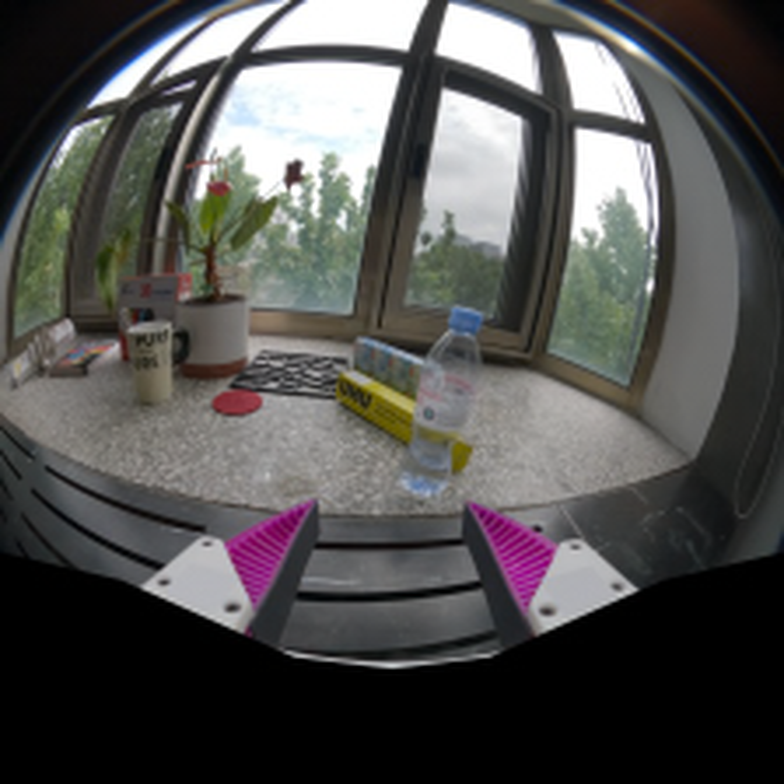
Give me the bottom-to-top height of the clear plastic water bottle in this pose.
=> About 20.7 centimetres
